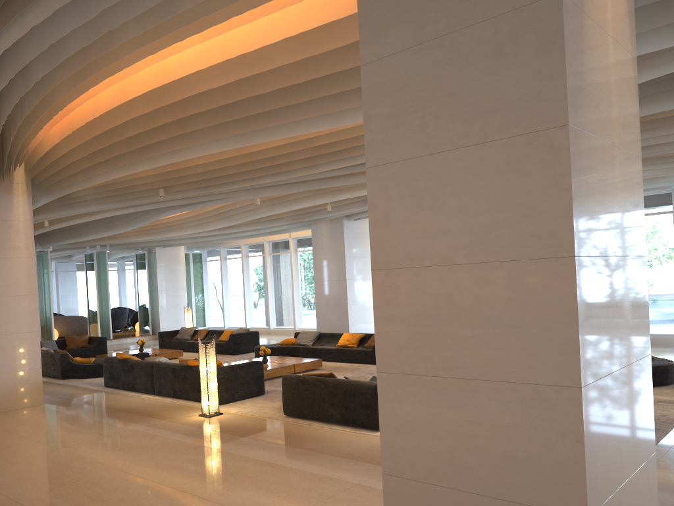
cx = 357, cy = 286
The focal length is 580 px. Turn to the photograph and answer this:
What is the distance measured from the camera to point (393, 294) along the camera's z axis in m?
3.47

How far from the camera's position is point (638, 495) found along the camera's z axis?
3.42 meters

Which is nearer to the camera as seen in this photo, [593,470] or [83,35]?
[593,470]

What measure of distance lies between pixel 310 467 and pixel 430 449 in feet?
8.92

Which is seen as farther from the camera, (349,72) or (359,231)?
(359,231)

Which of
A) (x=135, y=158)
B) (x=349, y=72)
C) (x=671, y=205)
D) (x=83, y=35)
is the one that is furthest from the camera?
(x=671, y=205)

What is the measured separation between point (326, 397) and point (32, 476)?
3.31 metres

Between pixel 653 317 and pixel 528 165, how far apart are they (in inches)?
481

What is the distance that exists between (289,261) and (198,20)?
16.6 m

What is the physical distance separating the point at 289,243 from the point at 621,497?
1873 centimetres

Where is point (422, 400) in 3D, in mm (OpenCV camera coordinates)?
(379, 659, 3370)

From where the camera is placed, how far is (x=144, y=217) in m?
14.1

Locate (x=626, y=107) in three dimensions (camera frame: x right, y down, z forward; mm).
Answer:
(1611, -1071, 3494)

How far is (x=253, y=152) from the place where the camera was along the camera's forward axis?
896 cm

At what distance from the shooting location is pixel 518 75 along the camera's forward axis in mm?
2917

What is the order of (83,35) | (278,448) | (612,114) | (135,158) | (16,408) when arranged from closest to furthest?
(612,114)
(83,35)
(278,448)
(135,158)
(16,408)

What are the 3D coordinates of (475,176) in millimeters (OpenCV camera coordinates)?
(627, -582, 3095)

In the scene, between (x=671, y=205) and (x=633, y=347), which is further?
(x=671, y=205)

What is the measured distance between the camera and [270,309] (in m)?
21.9

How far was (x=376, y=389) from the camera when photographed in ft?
22.7

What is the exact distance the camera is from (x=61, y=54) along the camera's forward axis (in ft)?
15.1

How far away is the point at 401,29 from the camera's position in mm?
3365

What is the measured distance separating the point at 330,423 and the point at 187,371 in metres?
3.16
